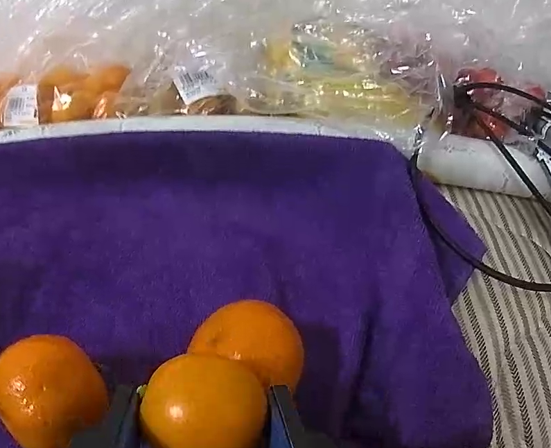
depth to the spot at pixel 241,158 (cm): 23.4
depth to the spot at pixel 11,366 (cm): 11.5
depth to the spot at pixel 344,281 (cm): 19.0
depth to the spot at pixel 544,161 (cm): 23.5
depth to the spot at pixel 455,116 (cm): 25.4
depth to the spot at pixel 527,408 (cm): 15.0
